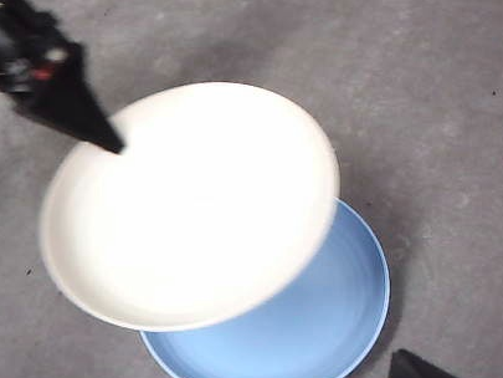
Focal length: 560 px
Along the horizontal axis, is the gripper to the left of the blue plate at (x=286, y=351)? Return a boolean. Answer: True
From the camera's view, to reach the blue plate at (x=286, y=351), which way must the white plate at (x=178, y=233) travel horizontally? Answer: Right.
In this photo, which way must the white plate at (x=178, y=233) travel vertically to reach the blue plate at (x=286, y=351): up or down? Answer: Down.
